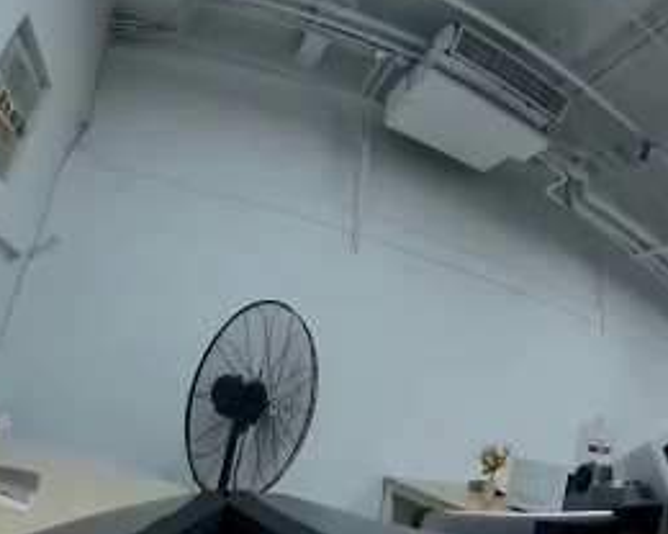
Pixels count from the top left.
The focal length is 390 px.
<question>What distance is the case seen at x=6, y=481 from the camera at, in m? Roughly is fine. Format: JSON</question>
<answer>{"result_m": 0.50}</answer>
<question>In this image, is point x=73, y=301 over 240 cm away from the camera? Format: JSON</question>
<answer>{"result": false}</answer>
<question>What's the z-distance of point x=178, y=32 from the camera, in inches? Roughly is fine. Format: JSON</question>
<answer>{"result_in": 79}</answer>
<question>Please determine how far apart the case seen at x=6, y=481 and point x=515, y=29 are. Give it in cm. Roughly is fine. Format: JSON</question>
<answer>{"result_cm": 315}</answer>
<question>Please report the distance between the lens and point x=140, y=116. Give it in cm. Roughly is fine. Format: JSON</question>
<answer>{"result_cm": 200}</answer>
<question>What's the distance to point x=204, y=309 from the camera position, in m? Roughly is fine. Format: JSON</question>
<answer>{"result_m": 1.92}</answer>
